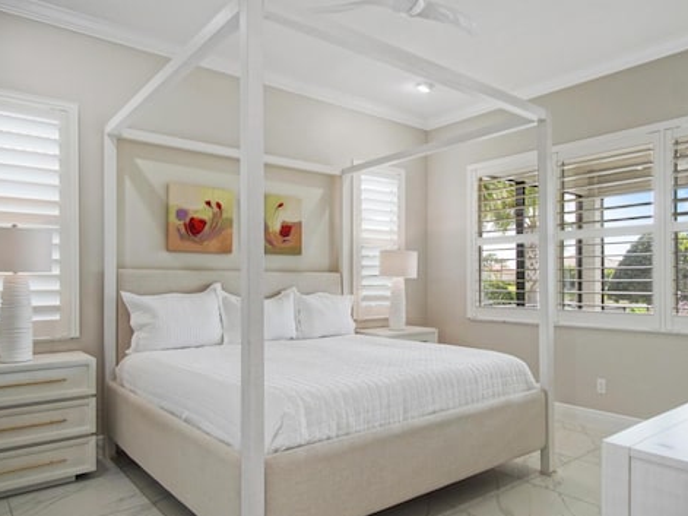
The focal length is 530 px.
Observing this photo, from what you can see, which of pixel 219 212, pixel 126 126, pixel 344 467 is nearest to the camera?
pixel 344 467

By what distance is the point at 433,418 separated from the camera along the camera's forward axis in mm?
2434

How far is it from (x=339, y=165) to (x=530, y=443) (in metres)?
2.91

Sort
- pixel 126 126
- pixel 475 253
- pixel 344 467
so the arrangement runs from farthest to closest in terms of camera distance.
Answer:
pixel 475 253
pixel 126 126
pixel 344 467

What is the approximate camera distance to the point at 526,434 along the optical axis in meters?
2.84

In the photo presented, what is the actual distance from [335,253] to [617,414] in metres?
2.63

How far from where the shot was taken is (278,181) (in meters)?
4.43

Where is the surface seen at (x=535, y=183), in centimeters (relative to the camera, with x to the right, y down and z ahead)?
(166, -64, 446)

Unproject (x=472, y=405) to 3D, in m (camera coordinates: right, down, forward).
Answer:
(0.66, 0.76, 2.64)

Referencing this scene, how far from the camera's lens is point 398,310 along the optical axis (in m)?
4.68

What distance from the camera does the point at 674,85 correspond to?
3.51m

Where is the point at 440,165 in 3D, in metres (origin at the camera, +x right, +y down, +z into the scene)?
(0.99, -0.93, 5.33)

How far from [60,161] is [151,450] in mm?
1896

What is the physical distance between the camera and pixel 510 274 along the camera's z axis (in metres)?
4.62

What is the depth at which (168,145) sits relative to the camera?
3.83 metres

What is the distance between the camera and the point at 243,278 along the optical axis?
75.0 inches

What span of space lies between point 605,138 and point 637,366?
1.72m

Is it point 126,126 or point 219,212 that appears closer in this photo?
point 126,126

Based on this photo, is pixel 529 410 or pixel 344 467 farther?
pixel 529 410

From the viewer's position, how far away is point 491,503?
2619 millimetres

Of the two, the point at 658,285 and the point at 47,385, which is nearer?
the point at 47,385

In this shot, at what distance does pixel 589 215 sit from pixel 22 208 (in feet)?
12.7

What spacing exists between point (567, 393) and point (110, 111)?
393cm
